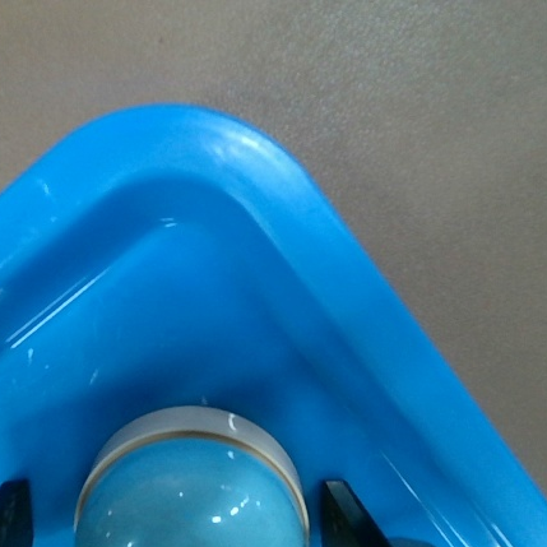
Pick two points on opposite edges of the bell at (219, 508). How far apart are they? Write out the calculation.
True size ≈ 5.9 cm
Edge pixels: (77, 508), (306, 508)
Size in pixels = 306 − 77 = 229 px
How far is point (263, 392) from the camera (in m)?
0.137
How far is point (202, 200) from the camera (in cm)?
10.9
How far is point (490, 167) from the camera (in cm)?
12.7
